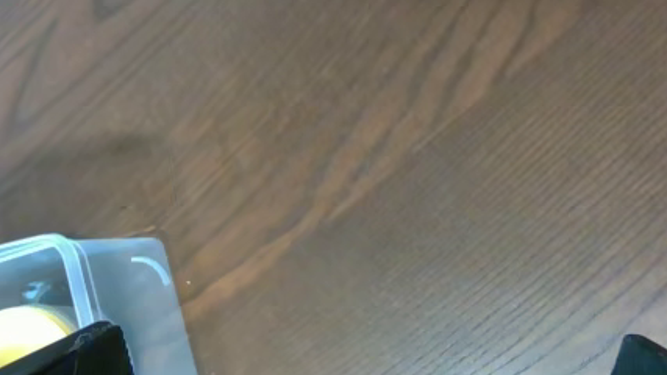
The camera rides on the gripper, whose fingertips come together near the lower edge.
Compute the lateral displacement of the container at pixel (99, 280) from the center of the fingertips.
=> Looks like 16.3 cm left.
Distance from the jaw tips to the container along the approach axis?
=> 18.3 cm from the fingertips.
